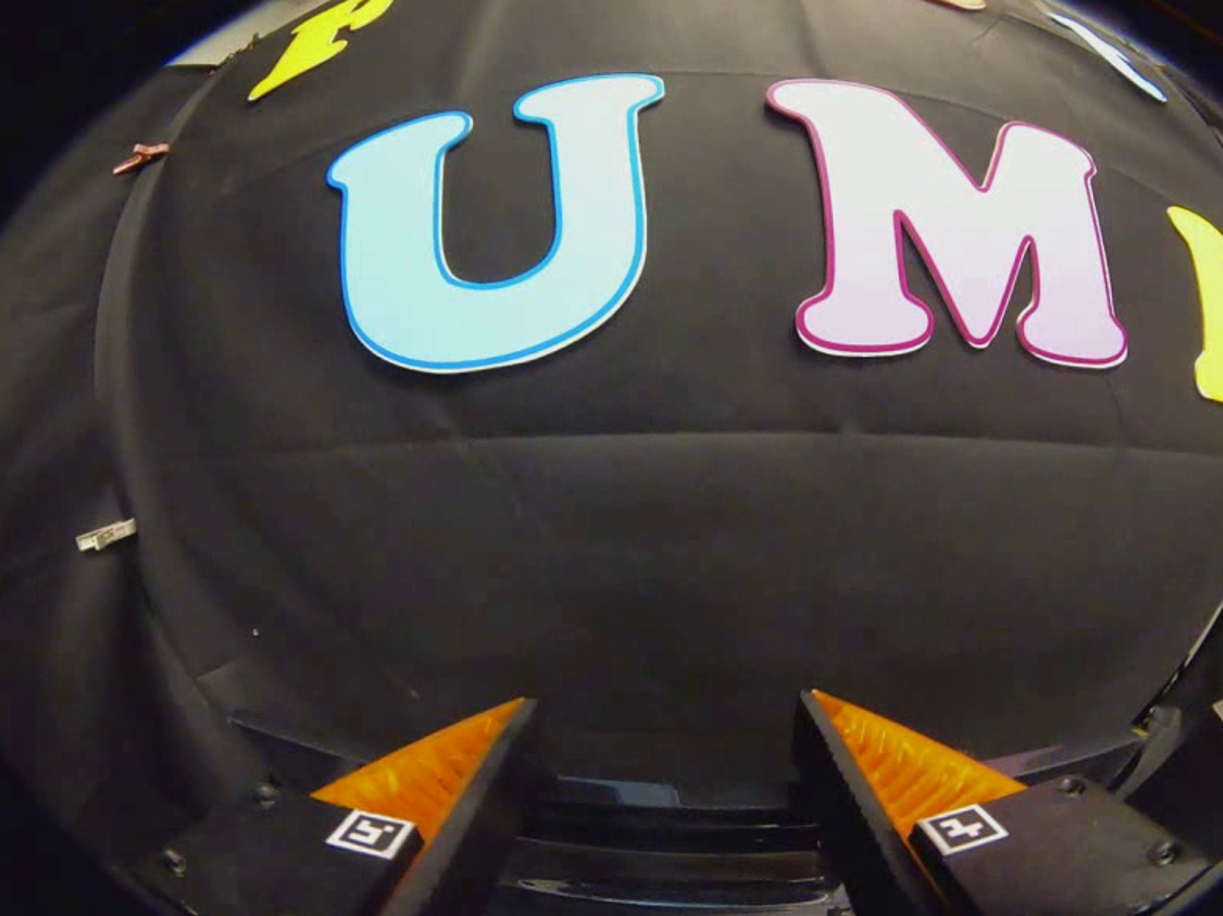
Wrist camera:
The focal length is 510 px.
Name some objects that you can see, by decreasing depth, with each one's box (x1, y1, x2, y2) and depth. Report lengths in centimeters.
blue letter U: [327, 74, 664, 373]; 37.1 cm
pink letter M: [767, 80, 1127, 368]; 31.4 cm

